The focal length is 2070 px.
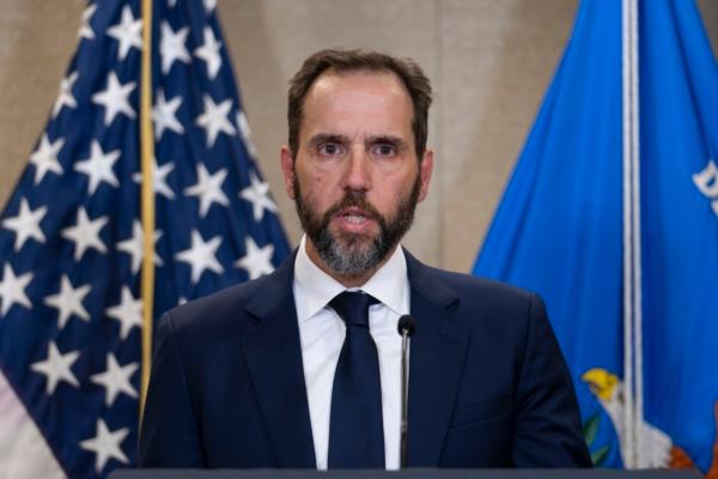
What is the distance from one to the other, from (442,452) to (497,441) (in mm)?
136

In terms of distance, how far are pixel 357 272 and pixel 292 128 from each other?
15.0 inches

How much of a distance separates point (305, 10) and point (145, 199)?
153cm

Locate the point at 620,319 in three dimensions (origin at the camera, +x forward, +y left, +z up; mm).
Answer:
(5891, -745, -227)

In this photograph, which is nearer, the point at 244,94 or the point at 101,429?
the point at 101,429

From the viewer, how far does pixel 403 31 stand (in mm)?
7430

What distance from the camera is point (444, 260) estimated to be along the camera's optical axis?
7371mm

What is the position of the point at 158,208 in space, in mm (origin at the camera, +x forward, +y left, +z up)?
(6316, 612, 93)

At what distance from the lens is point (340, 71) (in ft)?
12.8

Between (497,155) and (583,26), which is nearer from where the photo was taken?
(583,26)

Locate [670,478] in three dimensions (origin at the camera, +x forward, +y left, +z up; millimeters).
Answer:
(2186, -329, -252)

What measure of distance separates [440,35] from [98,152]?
171 cm

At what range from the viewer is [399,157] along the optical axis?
3766 mm

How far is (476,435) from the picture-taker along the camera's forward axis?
3.64m

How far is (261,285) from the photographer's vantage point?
4.07 metres

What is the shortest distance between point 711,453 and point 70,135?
6.96ft

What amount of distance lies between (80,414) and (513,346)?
2.50 m

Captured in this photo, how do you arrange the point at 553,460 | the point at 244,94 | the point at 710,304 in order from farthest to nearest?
the point at 244,94, the point at 710,304, the point at 553,460

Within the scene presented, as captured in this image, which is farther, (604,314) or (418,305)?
(604,314)

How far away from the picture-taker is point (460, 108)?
7.46 m

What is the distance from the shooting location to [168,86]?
6.41 m

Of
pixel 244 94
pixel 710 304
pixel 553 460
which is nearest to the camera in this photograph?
pixel 553 460

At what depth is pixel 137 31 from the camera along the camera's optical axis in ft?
20.9
